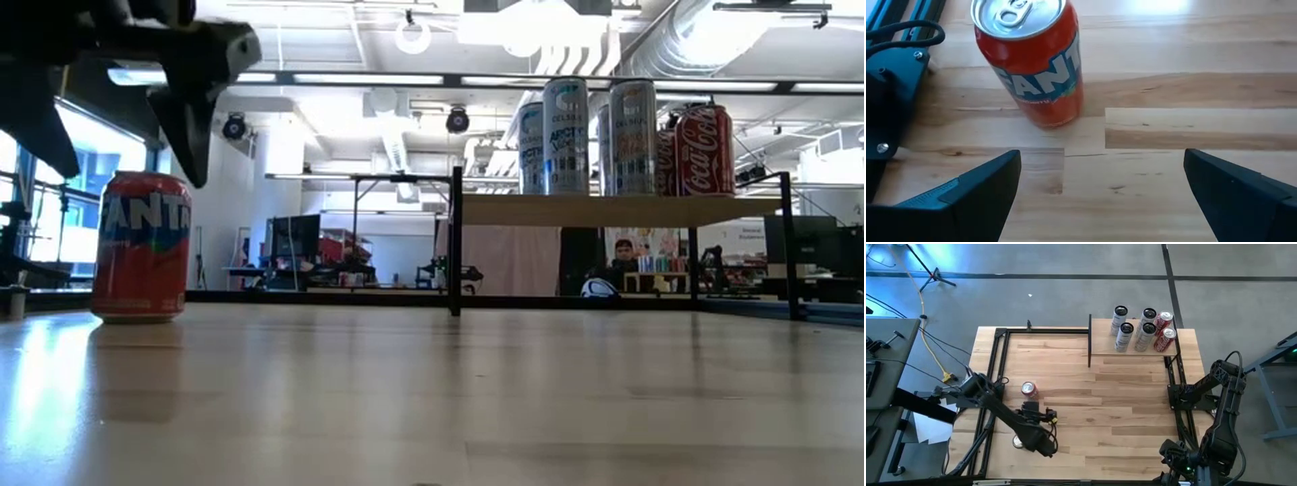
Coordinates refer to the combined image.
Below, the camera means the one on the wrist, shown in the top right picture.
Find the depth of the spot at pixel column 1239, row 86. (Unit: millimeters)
Close to 231 millimeters.
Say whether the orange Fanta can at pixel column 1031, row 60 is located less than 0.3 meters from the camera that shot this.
yes
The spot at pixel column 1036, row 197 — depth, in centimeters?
About 20.0 centimeters.
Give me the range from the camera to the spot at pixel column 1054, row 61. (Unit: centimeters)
13.2 centimeters or so.
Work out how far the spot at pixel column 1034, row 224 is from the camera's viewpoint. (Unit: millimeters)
The spot at pixel column 1034, row 224 sits about 191 millimeters away.
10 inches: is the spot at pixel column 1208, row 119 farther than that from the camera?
no
